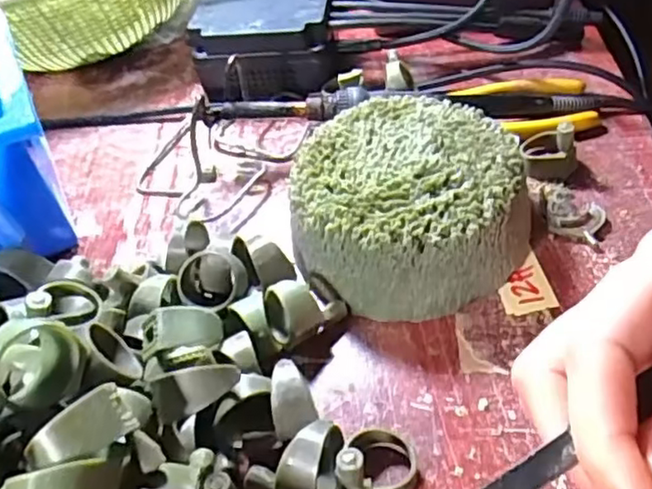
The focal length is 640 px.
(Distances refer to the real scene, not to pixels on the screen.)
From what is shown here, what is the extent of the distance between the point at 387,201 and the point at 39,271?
0.526 ft

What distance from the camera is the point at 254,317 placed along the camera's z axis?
10.22 inches

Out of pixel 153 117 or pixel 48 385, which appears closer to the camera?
pixel 48 385

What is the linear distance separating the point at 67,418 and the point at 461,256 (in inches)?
5.72

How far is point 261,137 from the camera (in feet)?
1.236

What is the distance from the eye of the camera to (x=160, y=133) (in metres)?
0.392

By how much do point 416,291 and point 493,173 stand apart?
59 mm

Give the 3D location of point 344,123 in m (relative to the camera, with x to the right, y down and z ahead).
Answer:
(0.009, -0.057, 0.299)

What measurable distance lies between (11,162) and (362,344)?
6.49 inches

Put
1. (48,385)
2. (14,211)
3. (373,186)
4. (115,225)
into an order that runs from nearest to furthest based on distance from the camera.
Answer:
(48,385) → (373,186) → (14,211) → (115,225)

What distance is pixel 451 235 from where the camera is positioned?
0.248 metres

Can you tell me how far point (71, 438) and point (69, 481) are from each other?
0.012 m

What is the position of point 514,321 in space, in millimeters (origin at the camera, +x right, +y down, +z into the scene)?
(79, 32, 264)

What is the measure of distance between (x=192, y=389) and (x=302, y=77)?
0.733 ft

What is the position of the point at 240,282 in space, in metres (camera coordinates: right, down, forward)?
(-0.034, 0.016, 0.279)

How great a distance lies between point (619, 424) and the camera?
14.1 cm

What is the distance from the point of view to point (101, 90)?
0.432 m

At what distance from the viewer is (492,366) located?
252mm

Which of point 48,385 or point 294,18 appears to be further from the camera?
point 294,18

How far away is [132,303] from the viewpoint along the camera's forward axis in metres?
0.272

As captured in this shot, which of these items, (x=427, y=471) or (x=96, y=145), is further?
(x=96, y=145)

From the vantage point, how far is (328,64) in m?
0.374

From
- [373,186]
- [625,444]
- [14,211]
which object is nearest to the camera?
[625,444]
